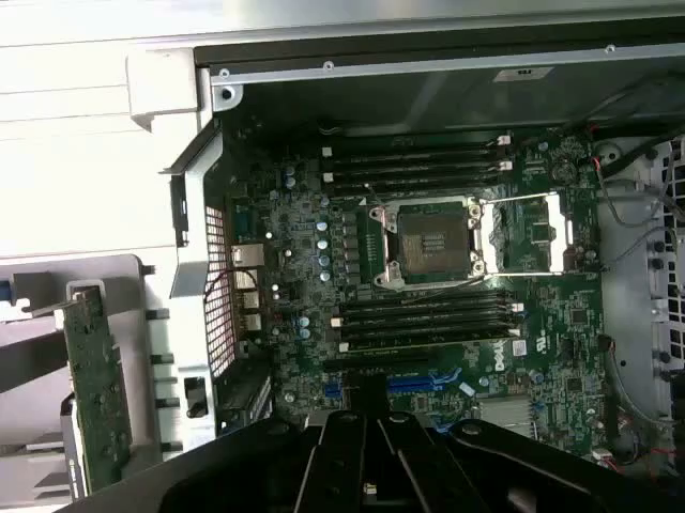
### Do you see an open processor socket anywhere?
Yes.

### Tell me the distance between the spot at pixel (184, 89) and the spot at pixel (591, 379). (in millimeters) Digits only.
379

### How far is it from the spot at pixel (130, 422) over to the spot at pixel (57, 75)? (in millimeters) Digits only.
306

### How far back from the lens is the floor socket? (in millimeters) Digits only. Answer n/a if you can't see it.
n/a

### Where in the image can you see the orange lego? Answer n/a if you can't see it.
n/a

